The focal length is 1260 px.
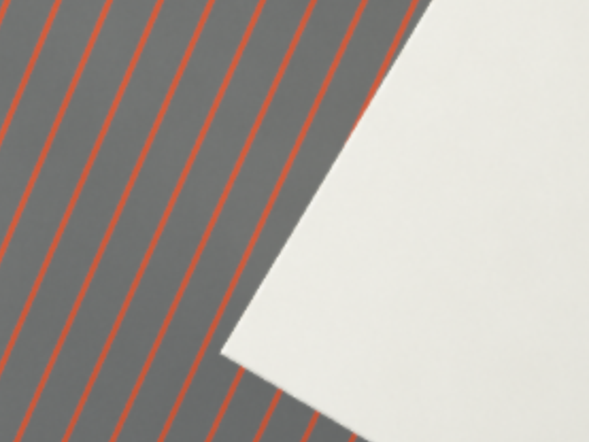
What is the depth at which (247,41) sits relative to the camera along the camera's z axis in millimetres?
293

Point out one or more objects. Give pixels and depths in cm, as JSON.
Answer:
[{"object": "box", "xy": [541, 251], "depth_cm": 23.8}]

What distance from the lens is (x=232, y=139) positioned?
29.6 cm

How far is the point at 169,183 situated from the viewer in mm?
300

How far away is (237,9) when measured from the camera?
0.293 meters

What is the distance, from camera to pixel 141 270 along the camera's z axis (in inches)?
11.93
